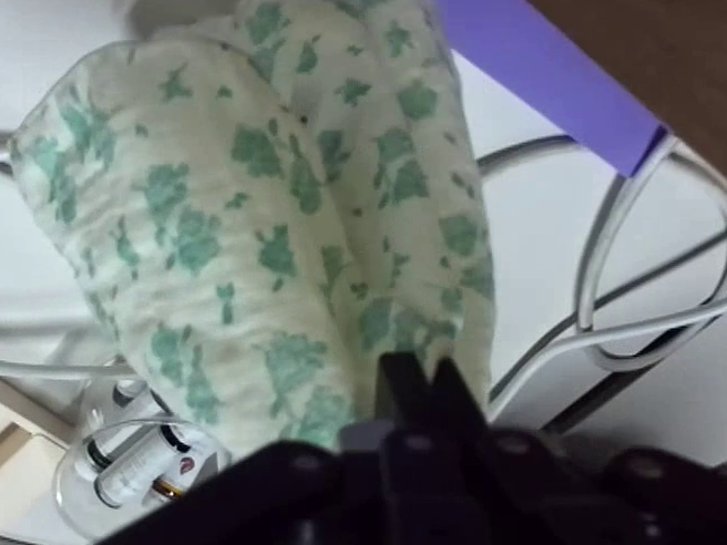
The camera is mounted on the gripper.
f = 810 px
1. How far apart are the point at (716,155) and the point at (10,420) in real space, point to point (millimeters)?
Looks like 405 mm.
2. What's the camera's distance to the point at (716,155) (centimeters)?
The point at (716,155) sits about 27.8 cm away.
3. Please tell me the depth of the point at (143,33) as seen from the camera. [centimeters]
The camera is 39.5 cm from the point at (143,33).
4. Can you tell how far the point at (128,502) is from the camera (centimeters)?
48.0 cm.
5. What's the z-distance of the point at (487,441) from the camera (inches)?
It's roughly 5.2 in from the lens.
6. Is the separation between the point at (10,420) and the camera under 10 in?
no
